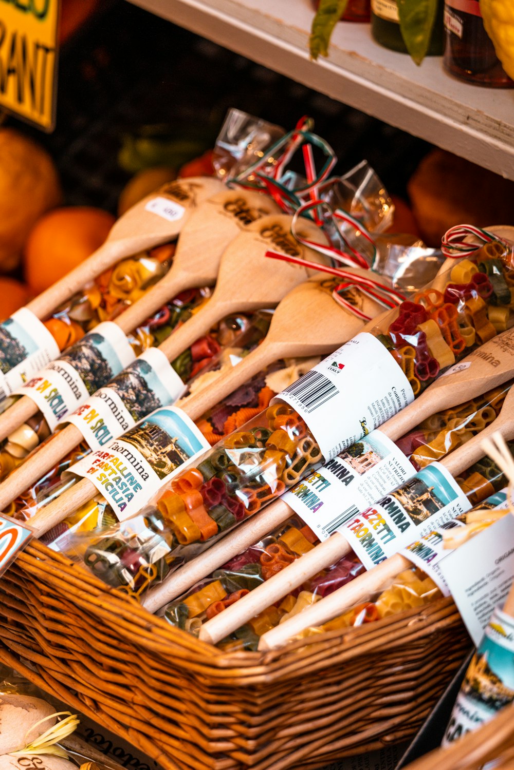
Query: How distant is the wooden spoon at (88, 488) from the orange fruit at (63, 243)? No need to be exact. Reply in plain English.
Result: Approximately 36 centimetres.
Query: depth of the wooden spoon handle at (275, 589)
No need to be exact. Reply in plain English.
Result: About 66 centimetres.
Query: How much distance separates the camera from the wooden spatula at (132, 236)? No need to be exact. Reply in plain English.
Result: About 87 centimetres.
Query: Which is the more distant of the orange fruit at (63, 243) and the wooden spoon at (88, 488)? Reply in plain English.
Result: the orange fruit
Query: the depth at the point at (460, 496)? No need to be exact. Reply in plain English.
Result: About 68 centimetres from the camera.
Query: Is the curled ribbon at (347, 282) at less than 60 centimetres from the camera?
Result: no
